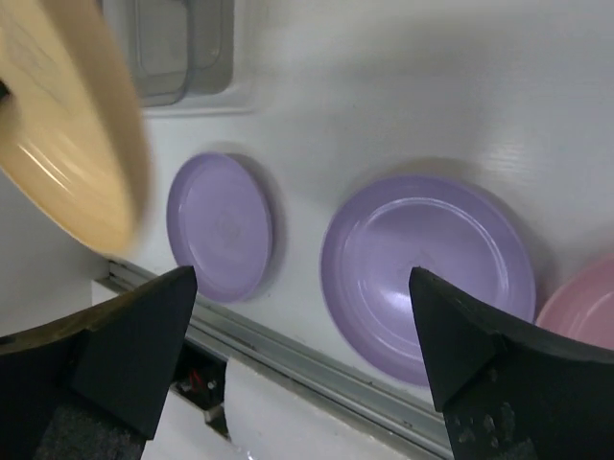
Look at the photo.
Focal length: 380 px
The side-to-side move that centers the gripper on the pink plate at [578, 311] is 8.2 in to the right.
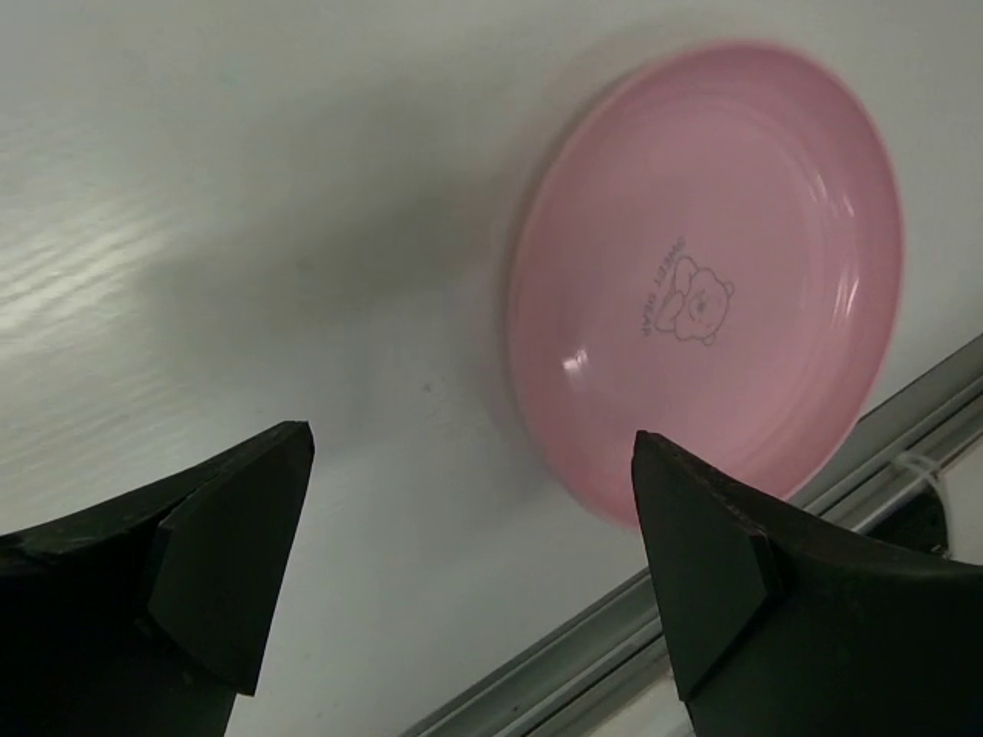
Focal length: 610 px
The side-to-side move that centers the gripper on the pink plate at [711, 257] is 4.0 in to the right.
